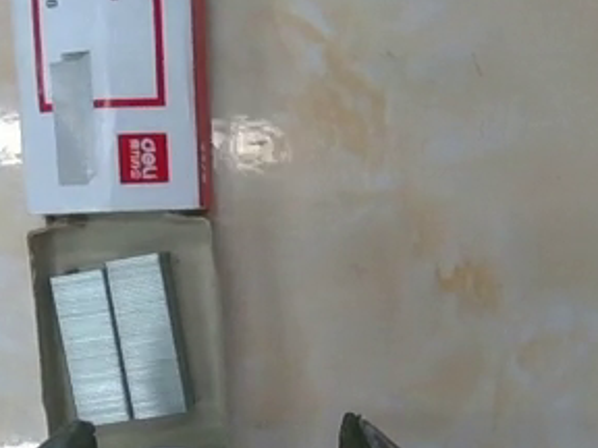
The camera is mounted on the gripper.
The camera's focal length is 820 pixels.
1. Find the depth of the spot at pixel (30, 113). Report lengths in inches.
Looks like 6.6 inches.
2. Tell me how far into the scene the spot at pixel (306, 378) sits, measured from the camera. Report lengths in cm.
Around 18.4 centimeters.
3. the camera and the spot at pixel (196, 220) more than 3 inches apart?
Yes.
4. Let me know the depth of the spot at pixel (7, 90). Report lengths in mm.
Looks like 180 millimeters.
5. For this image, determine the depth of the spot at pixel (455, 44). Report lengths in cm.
Roughly 18.6 centimeters.
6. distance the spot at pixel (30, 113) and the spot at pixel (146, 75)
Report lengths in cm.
That's roughly 2.6 centimeters.
